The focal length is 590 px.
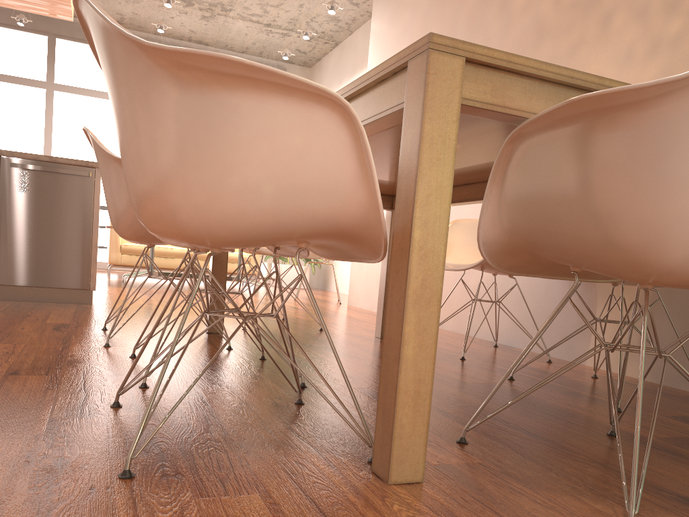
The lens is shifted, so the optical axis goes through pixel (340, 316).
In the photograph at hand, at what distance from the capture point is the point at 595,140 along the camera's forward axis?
41.2 inches

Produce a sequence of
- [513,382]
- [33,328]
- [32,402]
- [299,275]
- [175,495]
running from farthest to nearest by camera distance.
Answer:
[33,328] > [513,382] > [32,402] > [299,275] > [175,495]

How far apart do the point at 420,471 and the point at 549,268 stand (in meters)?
0.61

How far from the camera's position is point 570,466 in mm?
1303

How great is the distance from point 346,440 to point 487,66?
830 mm

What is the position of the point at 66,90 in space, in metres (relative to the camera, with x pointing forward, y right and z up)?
(8.12, -3.73, 3.08)

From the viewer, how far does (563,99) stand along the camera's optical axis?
1.17 m

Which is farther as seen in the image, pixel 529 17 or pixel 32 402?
pixel 529 17

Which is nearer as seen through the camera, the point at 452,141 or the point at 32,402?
the point at 452,141

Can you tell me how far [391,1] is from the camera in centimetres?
512

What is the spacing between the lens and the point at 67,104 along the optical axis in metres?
8.15

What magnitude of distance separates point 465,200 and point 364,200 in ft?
5.17

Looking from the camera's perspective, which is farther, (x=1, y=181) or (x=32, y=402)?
(x=1, y=181)

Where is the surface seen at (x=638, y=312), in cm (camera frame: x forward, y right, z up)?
(114, 57, 1)

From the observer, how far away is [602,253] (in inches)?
43.6

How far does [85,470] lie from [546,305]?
105 inches

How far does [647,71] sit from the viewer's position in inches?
105

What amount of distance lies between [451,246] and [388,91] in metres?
2.10

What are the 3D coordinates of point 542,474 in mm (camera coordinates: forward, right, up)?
(1232, 420, -329)

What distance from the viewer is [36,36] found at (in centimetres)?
792

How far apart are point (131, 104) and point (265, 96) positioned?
25 centimetres

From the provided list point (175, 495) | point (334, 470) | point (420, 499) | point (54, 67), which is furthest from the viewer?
point (54, 67)

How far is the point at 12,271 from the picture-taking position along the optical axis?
11.8 feet
